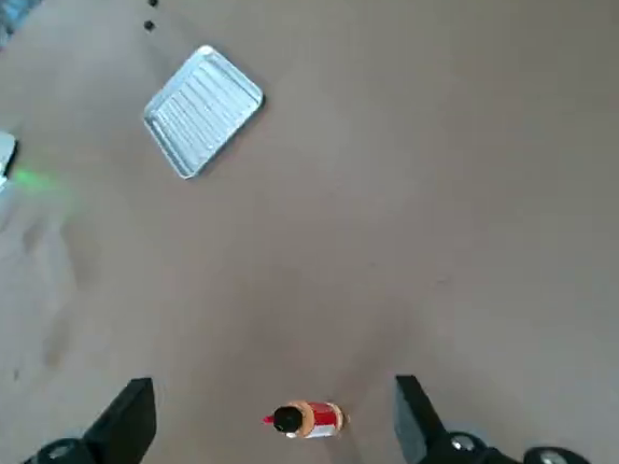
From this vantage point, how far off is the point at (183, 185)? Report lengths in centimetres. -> around 71.2 cm
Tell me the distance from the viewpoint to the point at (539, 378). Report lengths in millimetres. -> around 378 mm
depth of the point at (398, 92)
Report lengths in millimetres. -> around 567 mm
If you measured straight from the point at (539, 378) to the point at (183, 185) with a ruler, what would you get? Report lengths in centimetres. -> around 58.0 cm
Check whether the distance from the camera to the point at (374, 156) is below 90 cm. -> yes
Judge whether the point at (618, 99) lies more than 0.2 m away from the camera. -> yes
